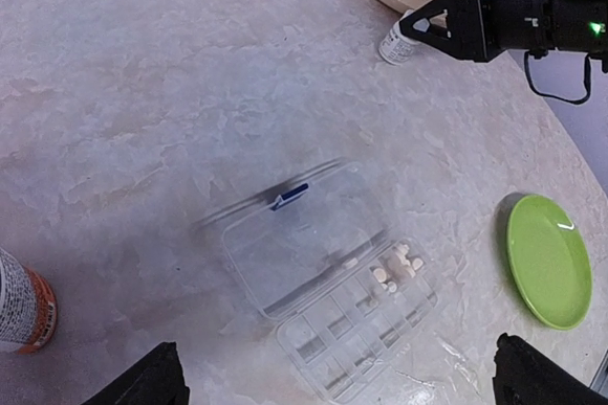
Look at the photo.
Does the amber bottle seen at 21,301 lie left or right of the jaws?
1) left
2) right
1
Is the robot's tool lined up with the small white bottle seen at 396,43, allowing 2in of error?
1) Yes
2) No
2
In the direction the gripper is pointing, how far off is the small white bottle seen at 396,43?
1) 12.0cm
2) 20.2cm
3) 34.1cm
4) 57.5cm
3
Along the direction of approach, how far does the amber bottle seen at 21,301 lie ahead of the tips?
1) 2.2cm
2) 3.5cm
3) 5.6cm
1
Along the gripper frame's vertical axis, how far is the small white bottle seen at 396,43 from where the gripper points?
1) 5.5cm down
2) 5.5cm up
2
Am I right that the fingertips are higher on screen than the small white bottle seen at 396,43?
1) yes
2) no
2
